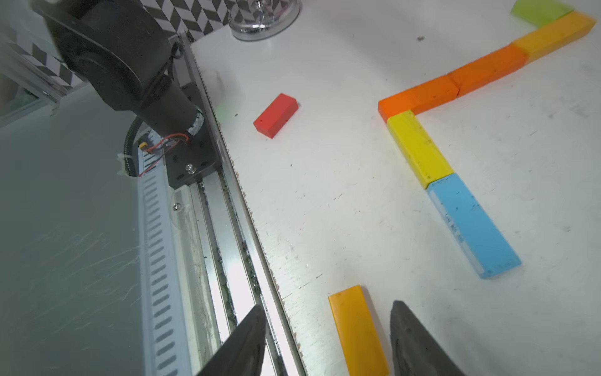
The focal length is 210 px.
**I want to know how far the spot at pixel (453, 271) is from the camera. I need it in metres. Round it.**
Looks like 0.18 metres.

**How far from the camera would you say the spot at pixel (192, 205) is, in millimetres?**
I'd say 257 millimetres.

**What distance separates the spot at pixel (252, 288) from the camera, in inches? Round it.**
That's 8 inches.

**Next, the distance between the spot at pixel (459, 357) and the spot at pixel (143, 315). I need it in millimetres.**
It comes to 279 millimetres.

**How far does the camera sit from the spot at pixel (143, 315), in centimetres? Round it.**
I'd estimate 21 centimetres.

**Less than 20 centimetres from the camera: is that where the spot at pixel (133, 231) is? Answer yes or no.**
no

